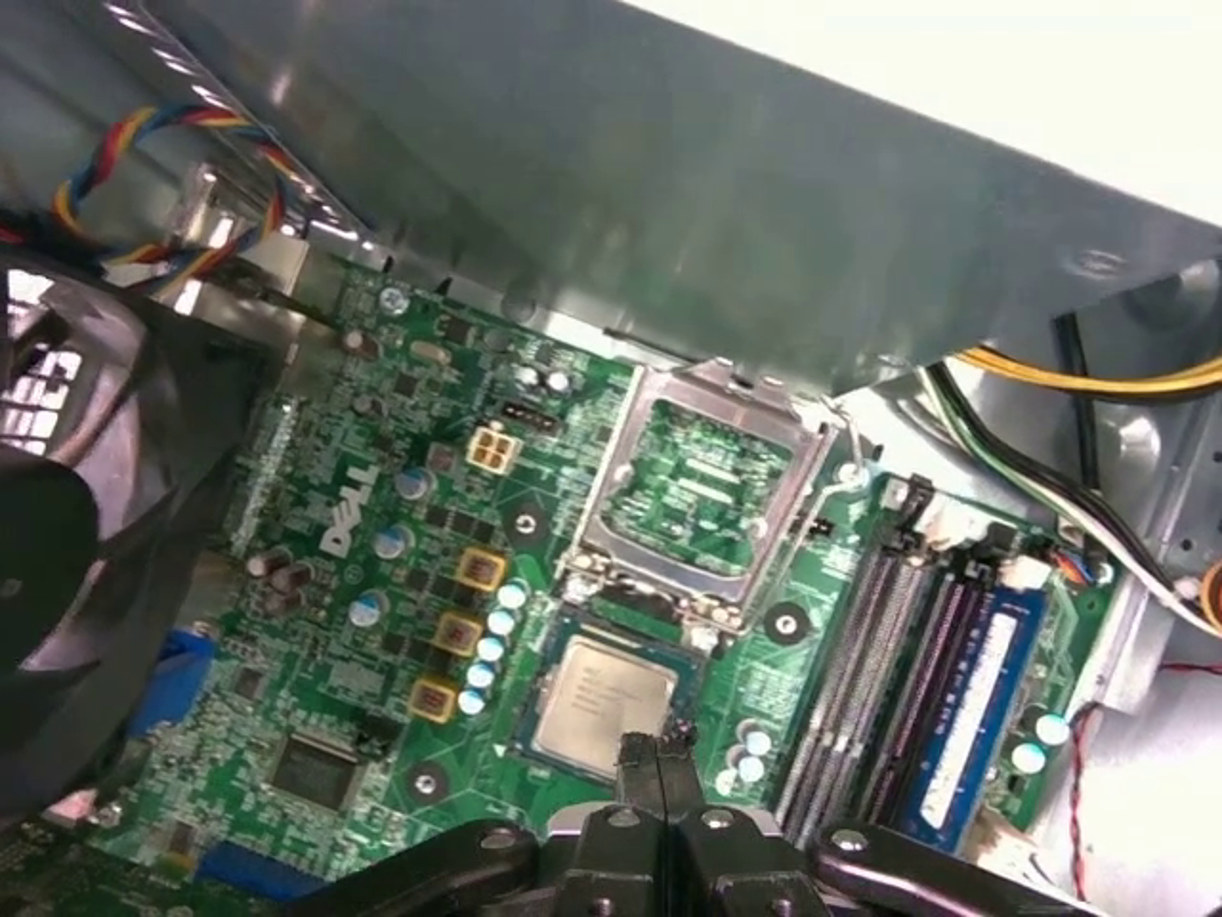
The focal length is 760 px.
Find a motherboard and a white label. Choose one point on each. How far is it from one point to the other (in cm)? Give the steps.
Motherboard: at (520, 549), depth ≈ 20.5 cm
White label: at (936, 807), depth ≈ 18.1 cm
Offset in the image plane ≈ 11.9 cm
Depth offset = 20.5 - 18.1 = 2.4 cm
Total distance = sqrt(offset in the image plane^2 + depth offset^2) = sqrt(11.9^2 + 2.4^2) = 12.1 cm
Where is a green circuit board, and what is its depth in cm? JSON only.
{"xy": [371, 482], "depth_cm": 20.6}
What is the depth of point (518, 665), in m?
0.20
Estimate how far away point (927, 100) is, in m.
0.06
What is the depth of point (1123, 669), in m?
0.21
